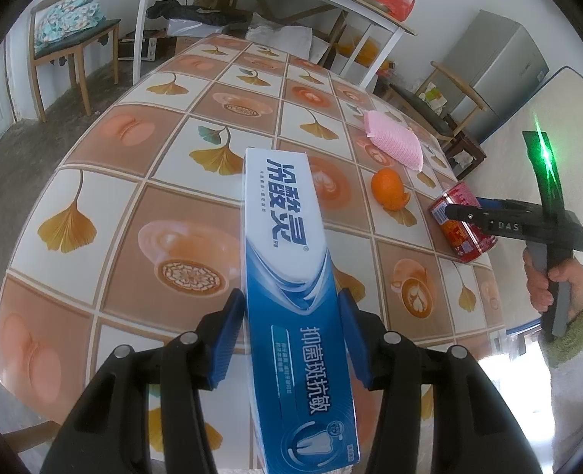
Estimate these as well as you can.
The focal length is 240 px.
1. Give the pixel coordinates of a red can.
x=462, y=230
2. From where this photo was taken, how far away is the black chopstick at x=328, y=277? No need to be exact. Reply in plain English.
There isn't a black chopstick in this view.
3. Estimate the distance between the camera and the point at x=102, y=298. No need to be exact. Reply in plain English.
Relative to the camera, the point at x=102, y=298 sits at a depth of 10 cm.
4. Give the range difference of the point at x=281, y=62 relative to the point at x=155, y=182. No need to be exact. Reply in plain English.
The depth of the point at x=281, y=62 exceeds that of the point at x=155, y=182 by 24 cm.
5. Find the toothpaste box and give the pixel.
x=287, y=241
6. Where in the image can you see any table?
x=100, y=207
